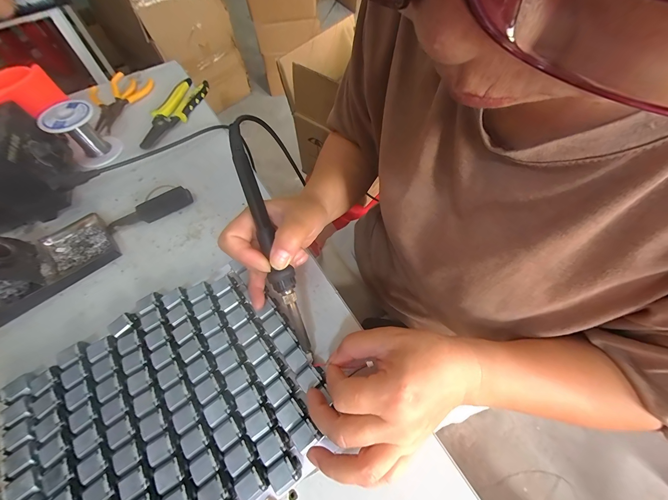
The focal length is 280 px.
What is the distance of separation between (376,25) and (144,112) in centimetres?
42.9

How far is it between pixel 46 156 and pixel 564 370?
59.3cm

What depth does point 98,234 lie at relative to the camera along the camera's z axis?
0.334 metres

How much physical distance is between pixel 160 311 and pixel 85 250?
5.35 inches

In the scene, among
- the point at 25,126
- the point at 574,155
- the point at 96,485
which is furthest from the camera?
the point at 25,126

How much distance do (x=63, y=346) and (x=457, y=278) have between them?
1.266 ft

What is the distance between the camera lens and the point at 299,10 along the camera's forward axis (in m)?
1.326

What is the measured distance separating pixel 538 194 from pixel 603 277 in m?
0.066

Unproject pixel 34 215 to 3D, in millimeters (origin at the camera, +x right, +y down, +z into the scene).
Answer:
(-373, -43, 351)

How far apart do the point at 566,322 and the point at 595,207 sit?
11.3 centimetres

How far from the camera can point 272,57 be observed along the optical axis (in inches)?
54.52

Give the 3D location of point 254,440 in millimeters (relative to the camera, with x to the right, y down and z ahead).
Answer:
(-63, 152, 224)

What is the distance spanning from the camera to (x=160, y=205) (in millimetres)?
352

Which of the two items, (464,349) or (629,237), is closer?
(629,237)

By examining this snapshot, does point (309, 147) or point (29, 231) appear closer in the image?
point (29, 231)

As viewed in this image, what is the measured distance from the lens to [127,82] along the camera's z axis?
1.591 ft

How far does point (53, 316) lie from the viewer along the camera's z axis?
29.7 cm

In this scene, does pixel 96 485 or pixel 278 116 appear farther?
pixel 278 116

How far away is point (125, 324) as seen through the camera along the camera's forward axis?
274 millimetres

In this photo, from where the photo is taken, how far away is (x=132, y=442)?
224 millimetres

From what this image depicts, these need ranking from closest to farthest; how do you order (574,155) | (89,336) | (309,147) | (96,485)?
(574,155) → (96,485) → (89,336) → (309,147)

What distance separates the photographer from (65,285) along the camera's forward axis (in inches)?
12.28

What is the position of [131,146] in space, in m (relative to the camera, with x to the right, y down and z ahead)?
(-0.303, -0.155, 0.422)
